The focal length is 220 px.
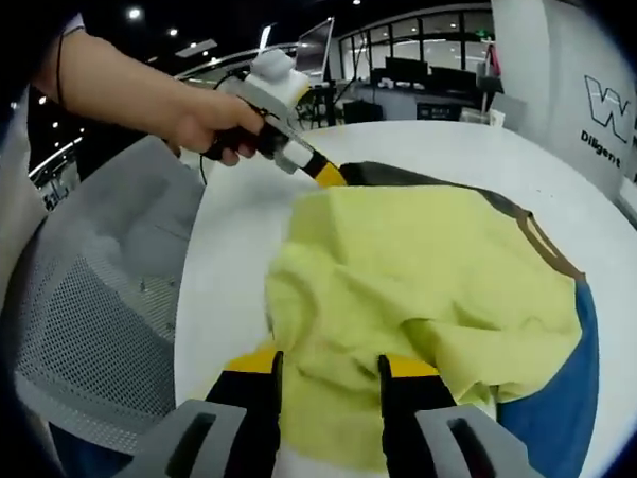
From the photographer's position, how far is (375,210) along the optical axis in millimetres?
202

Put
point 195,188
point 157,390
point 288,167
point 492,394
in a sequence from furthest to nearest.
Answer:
1. point 195,188
2. point 288,167
3. point 157,390
4. point 492,394

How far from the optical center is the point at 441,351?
0.103 m

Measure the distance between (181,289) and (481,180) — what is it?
0.456m

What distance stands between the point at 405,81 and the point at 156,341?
3.095 meters

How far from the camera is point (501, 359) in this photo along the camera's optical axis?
82 mm

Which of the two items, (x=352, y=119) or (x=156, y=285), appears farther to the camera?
(x=352, y=119)

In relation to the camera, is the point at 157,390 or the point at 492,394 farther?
the point at 157,390

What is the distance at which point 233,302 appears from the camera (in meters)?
0.183

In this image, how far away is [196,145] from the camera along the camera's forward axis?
8.18 inches

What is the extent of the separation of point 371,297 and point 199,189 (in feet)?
1.264

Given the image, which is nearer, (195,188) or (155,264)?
(155,264)

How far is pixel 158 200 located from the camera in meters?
0.261

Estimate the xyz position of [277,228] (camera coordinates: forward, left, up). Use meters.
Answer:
(0.254, 0.047, 0.012)

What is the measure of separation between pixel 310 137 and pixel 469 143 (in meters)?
0.414

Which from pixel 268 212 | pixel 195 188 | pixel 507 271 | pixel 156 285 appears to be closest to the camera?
pixel 507 271

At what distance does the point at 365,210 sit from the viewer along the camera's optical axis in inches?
7.88

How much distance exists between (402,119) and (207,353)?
8.089ft

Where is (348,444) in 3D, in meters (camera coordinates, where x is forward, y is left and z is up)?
(0.087, -0.016, -0.117)

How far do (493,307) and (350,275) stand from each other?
0.120 m

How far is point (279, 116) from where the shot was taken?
0.217 m

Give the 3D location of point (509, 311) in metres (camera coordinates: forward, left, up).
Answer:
(0.125, -0.153, -0.056)

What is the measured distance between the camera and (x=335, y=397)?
0.365 feet
